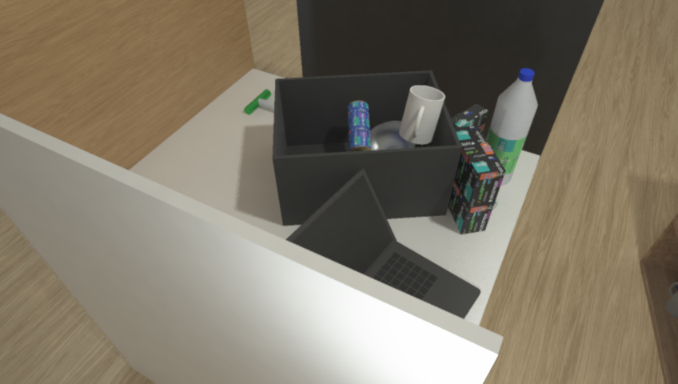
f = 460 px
What's the depth of the box @ (x=475, y=182) in this frame? Answer in millimetres. A rough figure will do. Use a full sentence.
The estimated depth of the box @ (x=475, y=182) from the camera is 970 millimeters.
The bottle @ (x=512, y=122) or pixel (x=641, y=278), which one's closer? Use a full sentence.
Pixel (x=641, y=278) and the bottle @ (x=512, y=122) differ in depth, and the closer of them is the bottle @ (x=512, y=122).
Is the mug @ (x=421, y=114) in excess of 600 millimeters from the lens? Yes or no?
Yes.
